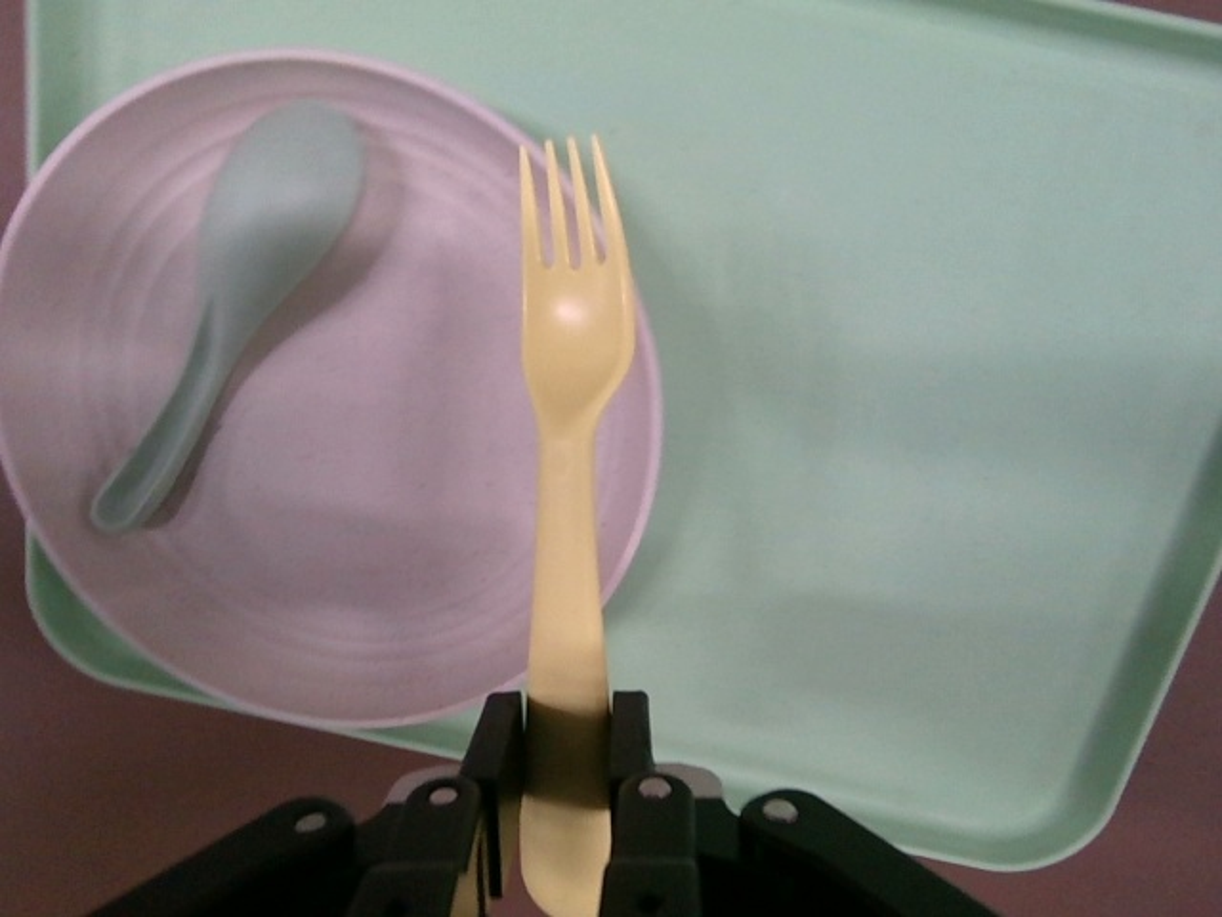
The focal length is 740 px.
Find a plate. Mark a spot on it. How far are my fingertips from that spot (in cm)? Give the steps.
Where the fingertips would meet: at (567, 730), depth ~ 16.4 cm
Plate: at (333, 572), depth ~ 24.9 cm
Forward = object depth - fingertip depth = 24.9 - 16.4 = 8.5 cm
Right of the fingertips ~ -8.5 cm
Down from the fingertips ~ -2.2 cm
Total distance = sqrt(forward**2 + right**2 + down**2) = sqrt(8.5**2 + (-8.5)**2 + (-2.2)**2) = 12.2 cm
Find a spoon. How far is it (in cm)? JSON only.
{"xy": [281, 201], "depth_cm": 20.3}
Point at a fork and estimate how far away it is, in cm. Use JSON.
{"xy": [579, 304], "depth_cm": 15.3}
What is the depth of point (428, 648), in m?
0.24
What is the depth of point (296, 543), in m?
0.25
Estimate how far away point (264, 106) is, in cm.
20.1
